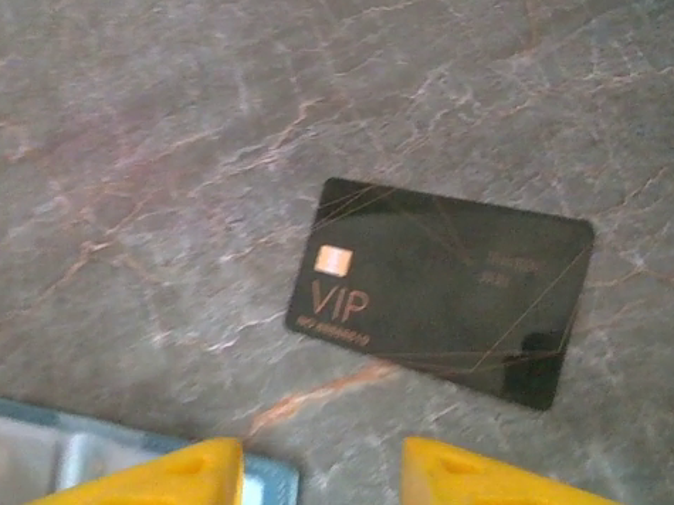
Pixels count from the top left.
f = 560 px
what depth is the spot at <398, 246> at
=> 177 mm
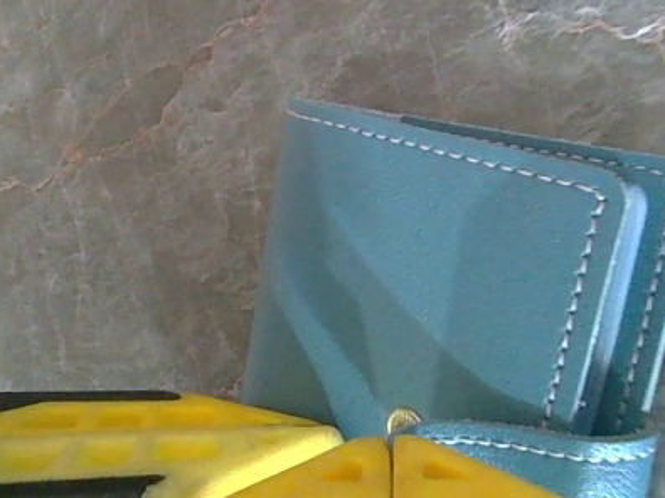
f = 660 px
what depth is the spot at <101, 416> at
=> 129 mm
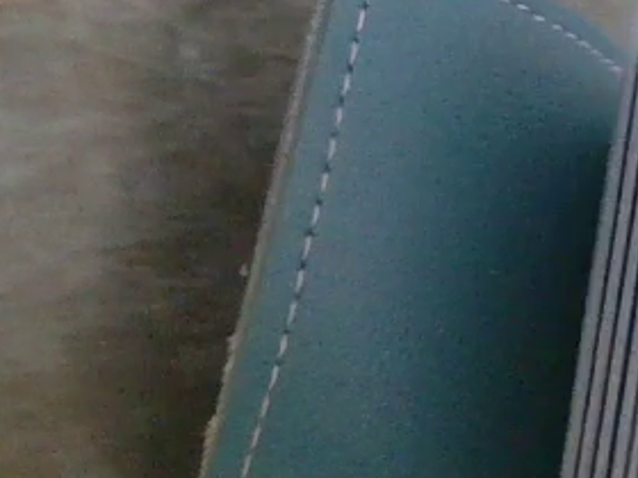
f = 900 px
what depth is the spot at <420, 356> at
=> 93 mm
